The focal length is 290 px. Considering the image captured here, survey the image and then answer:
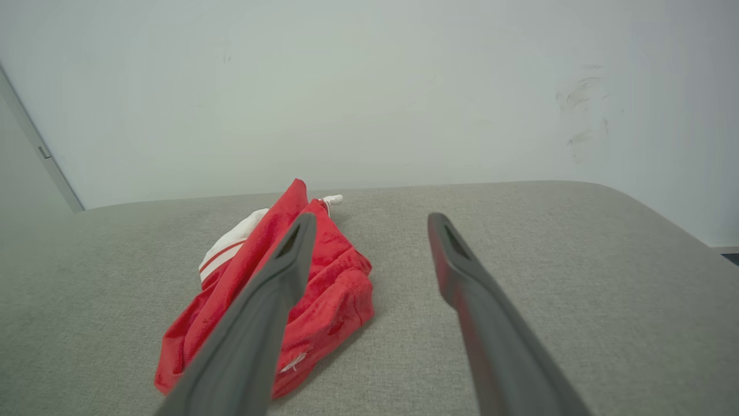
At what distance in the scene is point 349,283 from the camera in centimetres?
22.2

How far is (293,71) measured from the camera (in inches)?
24.14

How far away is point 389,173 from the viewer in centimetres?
69.1

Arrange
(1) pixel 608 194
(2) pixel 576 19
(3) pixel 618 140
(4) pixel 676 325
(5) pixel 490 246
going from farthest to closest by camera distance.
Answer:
(3) pixel 618 140, (2) pixel 576 19, (1) pixel 608 194, (5) pixel 490 246, (4) pixel 676 325

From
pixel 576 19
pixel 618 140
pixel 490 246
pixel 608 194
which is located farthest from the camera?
pixel 618 140

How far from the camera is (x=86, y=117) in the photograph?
0.722 m

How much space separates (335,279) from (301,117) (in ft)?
1.682

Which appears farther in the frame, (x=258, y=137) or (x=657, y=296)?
(x=258, y=137)

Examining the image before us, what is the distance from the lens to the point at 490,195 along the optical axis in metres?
0.443

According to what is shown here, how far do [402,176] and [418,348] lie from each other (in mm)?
505

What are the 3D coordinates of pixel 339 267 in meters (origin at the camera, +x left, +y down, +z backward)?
(0.024, 0.053, -0.241)

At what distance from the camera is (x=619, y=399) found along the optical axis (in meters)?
0.178

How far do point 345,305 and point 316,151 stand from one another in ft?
1.723

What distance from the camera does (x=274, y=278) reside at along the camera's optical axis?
0.260 feet

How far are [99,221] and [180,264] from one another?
33.1 centimetres

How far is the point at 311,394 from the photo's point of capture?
0.661 feet

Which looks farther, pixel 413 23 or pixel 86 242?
pixel 413 23

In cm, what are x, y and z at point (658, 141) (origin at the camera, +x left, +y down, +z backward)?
(-63.1, -13.9, -57.9)

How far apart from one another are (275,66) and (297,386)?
61.8 cm

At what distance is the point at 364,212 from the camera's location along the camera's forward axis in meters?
0.417

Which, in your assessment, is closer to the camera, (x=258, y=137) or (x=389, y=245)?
(x=389, y=245)

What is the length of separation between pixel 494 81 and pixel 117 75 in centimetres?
88.4

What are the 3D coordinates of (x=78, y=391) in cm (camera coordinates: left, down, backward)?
(24.0, 15.5, -21.4)
